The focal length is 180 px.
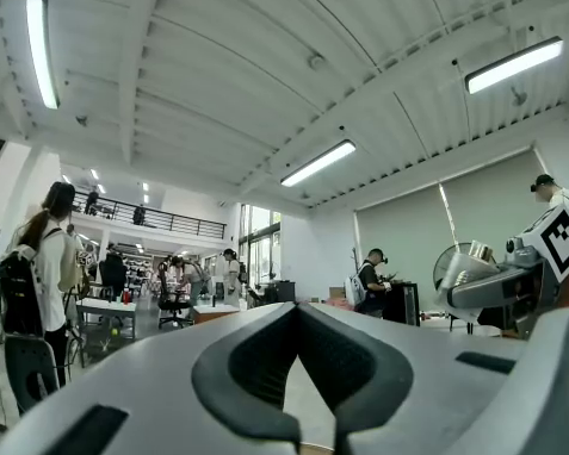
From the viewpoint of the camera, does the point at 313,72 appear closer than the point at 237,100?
Yes

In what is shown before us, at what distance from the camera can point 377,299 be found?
2.20 m

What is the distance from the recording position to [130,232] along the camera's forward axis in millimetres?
4325

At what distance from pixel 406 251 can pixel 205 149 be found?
377.2 centimetres

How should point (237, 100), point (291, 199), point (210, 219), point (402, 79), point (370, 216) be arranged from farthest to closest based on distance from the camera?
1. point (210, 219)
2. point (291, 199)
3. point (370, 216)
4. point (237, 100)
5. point (402, 79)

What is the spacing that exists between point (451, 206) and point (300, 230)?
11.360ft

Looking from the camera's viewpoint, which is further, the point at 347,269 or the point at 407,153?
the point at 347,269

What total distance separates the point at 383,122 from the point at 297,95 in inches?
44.46

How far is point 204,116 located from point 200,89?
14.78 inches

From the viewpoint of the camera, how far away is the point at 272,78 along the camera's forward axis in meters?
1.37

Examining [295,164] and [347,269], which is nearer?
[295,164]

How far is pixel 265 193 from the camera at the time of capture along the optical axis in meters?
3.80

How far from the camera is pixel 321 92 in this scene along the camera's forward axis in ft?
4.96

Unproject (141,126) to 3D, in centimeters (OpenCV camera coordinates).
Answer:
(-181.6, -122.3, 173.5)

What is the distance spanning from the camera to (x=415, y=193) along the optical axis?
2.84m

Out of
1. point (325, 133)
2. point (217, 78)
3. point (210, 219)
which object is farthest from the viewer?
point (210, 219)

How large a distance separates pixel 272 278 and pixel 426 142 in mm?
4694

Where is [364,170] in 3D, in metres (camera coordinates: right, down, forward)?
(1.412, -0.999, 2.906)

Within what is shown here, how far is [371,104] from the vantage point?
158.8 cm

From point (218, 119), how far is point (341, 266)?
3449 millimetres

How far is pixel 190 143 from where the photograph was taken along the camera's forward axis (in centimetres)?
219.4

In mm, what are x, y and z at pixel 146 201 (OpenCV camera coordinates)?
(-4253, -726, 4779)

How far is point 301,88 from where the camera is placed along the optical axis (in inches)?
58.30
